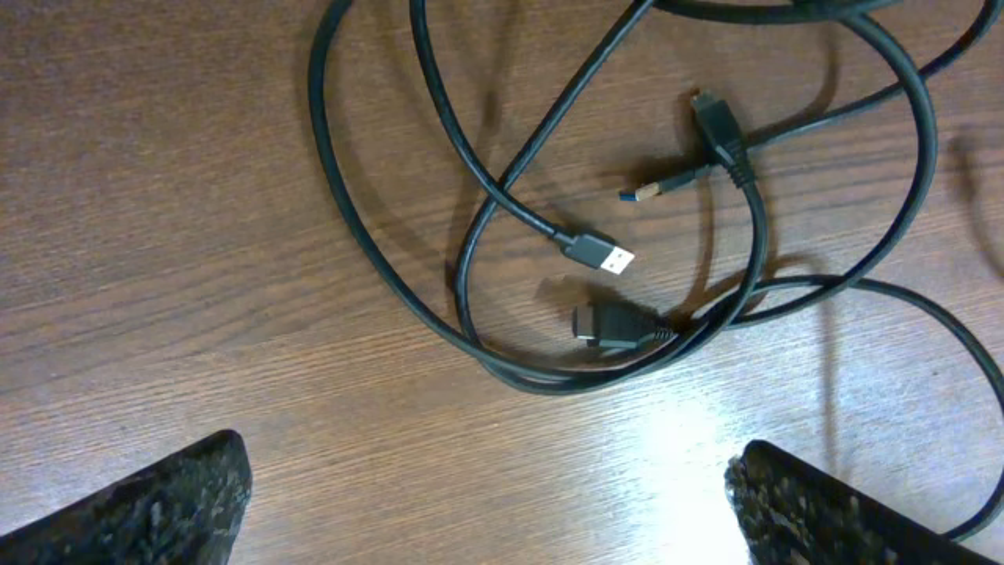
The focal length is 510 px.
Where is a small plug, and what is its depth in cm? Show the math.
Location: (612, 324)
Opposite edges: (623, 303), (623, 347)
Span in the image = 347 - 303 = 44 px
True span ≈ 2.0 cm
Distance from the camera = focal length · true span / span in the image = 510 · 2.0 / 44 = 23.2 cm
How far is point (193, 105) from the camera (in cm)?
19.0
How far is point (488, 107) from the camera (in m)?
0.21
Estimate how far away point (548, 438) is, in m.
0.24
